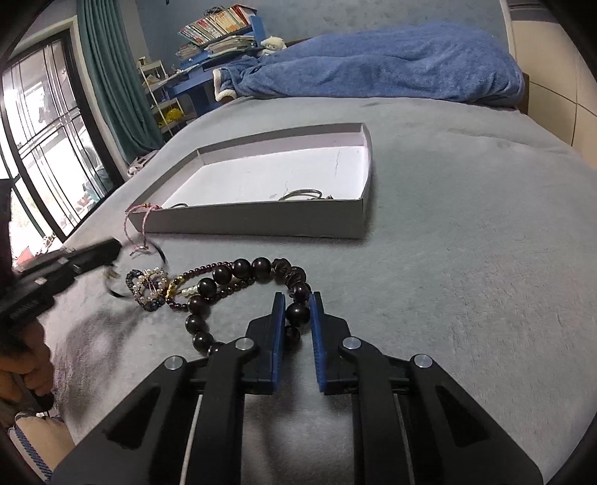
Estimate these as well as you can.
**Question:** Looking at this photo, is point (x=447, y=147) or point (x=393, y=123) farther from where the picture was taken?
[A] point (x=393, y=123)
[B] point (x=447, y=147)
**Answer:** [A] point (x=393, y=123)

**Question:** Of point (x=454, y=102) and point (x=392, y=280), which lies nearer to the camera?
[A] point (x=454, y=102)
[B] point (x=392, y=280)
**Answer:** [B] point (x=392, y=280)

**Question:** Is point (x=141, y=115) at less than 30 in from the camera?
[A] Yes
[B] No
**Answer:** [B] No

